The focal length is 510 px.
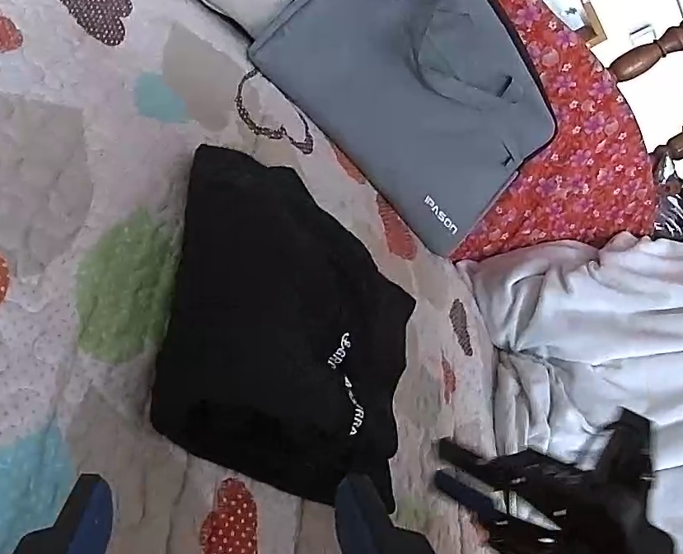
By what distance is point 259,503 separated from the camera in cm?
24.2

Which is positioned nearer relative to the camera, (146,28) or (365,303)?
(365,303)

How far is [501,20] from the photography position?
0.557 meters

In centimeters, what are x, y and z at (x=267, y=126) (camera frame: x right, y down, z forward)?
(-6.3, -13.9, 44.8)

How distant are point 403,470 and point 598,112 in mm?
601

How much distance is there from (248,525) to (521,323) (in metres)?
0.633

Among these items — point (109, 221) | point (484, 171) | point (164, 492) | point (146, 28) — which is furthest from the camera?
point (484, 171)

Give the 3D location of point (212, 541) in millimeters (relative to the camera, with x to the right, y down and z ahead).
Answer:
(-57, 124, 210)

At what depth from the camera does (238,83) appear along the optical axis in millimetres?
450

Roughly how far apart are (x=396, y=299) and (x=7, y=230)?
26.0cm

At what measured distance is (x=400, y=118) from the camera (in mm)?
579

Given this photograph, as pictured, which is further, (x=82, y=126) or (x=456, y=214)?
(x=456, y=214)

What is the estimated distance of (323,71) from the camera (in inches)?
20.36

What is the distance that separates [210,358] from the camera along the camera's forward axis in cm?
20.3

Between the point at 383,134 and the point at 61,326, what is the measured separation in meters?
0.461

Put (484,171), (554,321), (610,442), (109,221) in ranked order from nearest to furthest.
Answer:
(109,221) < (610,442) < (484,171) < (554,321)

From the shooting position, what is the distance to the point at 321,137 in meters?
0.541

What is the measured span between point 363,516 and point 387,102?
53.4 cm

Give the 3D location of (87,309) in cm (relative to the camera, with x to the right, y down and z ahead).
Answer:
(-11.5, 1.3, 21.1)

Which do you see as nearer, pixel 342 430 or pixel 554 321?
pixel 342 430

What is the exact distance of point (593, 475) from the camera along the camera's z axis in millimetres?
255

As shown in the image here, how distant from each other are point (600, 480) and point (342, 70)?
45.6 cm

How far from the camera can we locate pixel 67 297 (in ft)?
0.674
